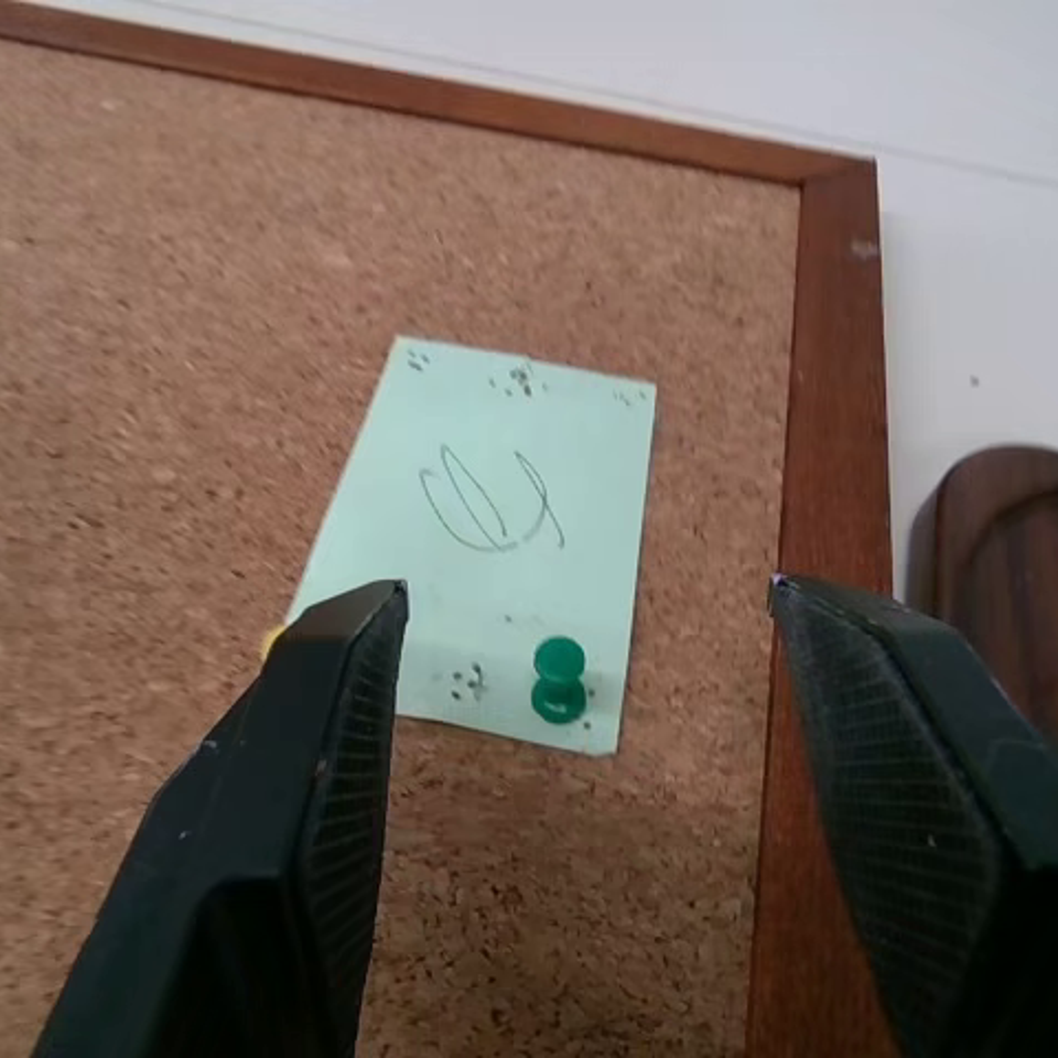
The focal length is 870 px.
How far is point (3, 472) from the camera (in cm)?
14.2
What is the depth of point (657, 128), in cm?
22.1
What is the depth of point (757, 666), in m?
0.13
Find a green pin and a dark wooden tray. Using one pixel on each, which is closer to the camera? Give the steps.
Green pin: pixel (560, 695), depth: about 12.3 cm
Dark wooden tray: pixel (1054, 545), depth: about 15.1 cm
Depths: 12.3 < 15.1
Closer to the camera: green pin
